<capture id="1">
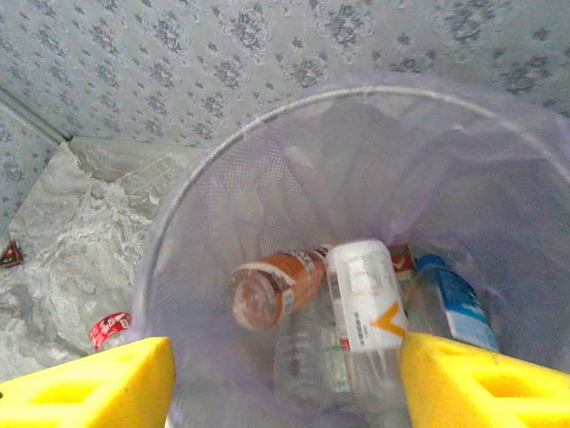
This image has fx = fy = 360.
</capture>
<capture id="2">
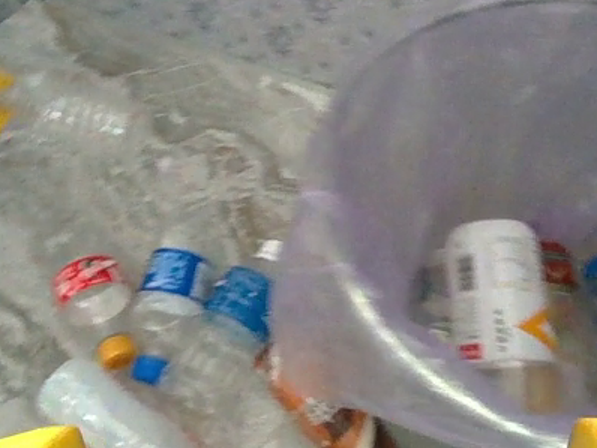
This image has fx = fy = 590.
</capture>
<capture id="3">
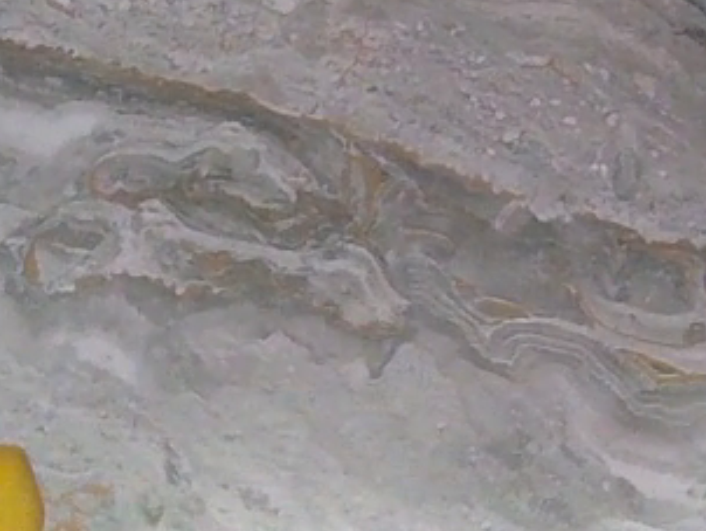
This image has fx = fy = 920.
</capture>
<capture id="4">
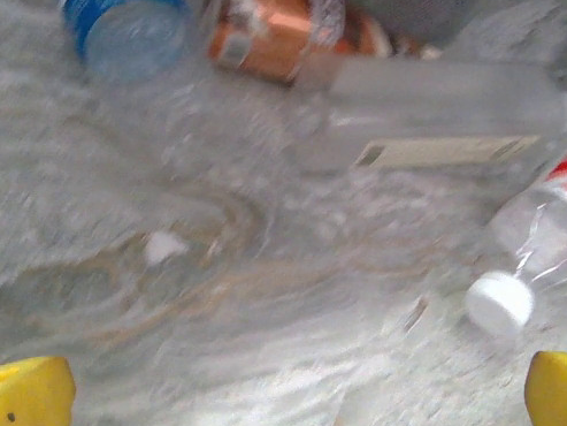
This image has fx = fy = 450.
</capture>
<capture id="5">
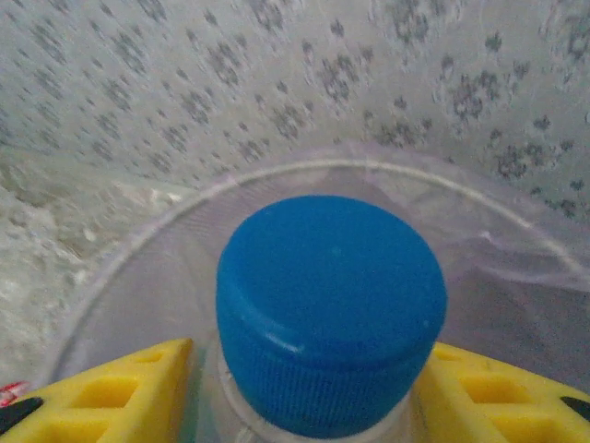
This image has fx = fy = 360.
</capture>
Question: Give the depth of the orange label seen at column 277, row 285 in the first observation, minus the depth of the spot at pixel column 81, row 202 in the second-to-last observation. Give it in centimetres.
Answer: 5.4

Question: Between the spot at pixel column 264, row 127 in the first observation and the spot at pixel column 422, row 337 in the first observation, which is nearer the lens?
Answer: spot at pixel column 422, row 337 in the first observation

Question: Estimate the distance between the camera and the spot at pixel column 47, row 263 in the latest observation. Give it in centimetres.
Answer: 52.8

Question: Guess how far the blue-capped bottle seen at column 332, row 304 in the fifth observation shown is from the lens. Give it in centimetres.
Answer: 5.2

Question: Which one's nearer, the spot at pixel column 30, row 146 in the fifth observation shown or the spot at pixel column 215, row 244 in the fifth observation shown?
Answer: spot at pixel column 215, row 244 in the fifth observation shown

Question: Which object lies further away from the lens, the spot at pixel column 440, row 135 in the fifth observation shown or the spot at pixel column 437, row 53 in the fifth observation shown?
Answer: spot at pixel column 440, row 135 in the fifth observation shown

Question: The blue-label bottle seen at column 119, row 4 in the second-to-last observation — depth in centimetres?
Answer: 22.2

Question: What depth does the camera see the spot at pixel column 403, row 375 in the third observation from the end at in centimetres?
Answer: 25.6

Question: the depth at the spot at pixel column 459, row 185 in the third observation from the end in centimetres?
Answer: 27.5

